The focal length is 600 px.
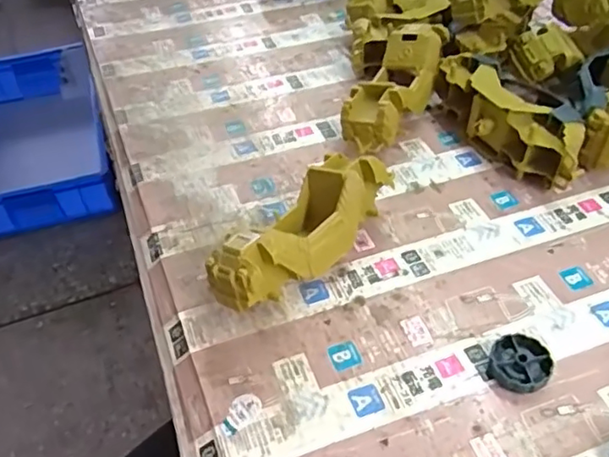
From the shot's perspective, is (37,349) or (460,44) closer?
(460,44)

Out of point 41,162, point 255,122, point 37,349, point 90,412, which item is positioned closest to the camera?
point 255,122

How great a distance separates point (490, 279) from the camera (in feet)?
1.488

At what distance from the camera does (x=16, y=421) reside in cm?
115.6

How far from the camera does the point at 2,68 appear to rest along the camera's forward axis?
1.857 m

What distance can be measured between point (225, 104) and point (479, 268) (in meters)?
0.323

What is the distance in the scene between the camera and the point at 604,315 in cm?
42.8

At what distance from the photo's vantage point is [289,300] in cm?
44.3

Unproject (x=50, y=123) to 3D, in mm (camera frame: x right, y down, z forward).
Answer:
(-786, -323, 1842)

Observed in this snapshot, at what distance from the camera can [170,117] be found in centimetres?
61.9

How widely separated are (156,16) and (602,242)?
605 mm

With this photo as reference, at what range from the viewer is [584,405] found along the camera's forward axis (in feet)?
1.246

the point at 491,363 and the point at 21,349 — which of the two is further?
the point at 21,349

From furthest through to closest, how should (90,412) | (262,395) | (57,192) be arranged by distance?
(57,192) > (90,412) > (262,395)

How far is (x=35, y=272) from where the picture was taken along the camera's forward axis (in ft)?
4.628

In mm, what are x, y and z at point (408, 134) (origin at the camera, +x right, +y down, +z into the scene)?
(103, -93, 590)

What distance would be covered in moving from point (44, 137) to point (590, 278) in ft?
5.523

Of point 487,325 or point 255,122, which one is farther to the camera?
point 255,122

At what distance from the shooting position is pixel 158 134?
0.596 meters

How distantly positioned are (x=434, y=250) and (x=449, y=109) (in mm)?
191

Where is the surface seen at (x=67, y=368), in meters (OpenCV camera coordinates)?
(-0.489, 0.289, 1.228)

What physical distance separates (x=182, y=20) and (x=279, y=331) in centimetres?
51.4

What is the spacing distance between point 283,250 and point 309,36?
0.419m
